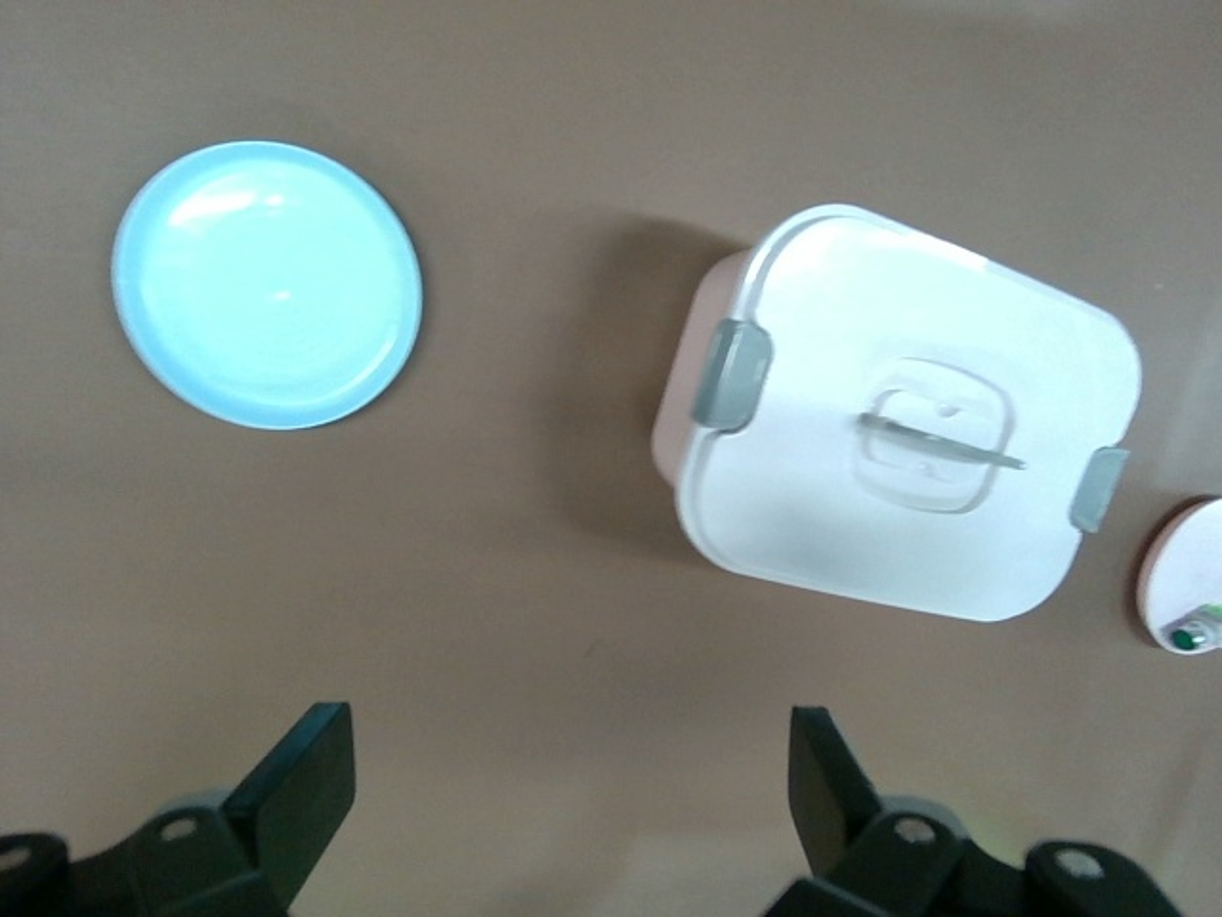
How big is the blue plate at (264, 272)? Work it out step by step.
True size ≈ 18.4 cm
Edge pixels: (267, 142), (267, 428)
Size in the image = 428 - 142 = 286 px
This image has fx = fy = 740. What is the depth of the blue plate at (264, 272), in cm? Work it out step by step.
Depth = focal length * true size / size in the image = 740 * 18.4 / 286 = 47.6 cm
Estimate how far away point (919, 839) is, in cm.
10.2
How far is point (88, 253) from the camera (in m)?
0.47
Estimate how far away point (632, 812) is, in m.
0.68
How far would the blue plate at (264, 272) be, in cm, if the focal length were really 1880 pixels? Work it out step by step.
Depth = focal length * true size / size in the image = 1880 * 18.4 / 286 = 121.0 cm
